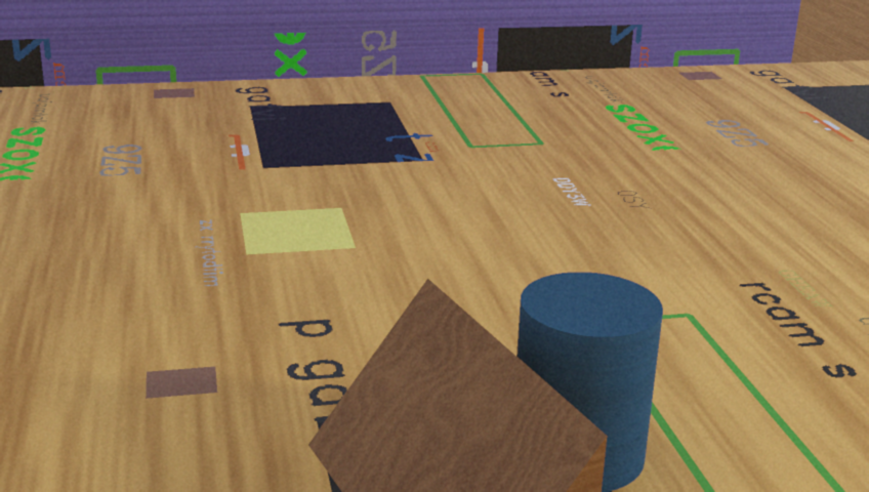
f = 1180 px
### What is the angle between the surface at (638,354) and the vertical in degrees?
0

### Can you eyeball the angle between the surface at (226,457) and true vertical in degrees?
90

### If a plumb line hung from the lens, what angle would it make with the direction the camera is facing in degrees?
66

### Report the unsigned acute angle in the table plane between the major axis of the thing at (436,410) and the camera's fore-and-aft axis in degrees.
28

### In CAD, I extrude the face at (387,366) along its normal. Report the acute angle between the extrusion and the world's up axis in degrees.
51

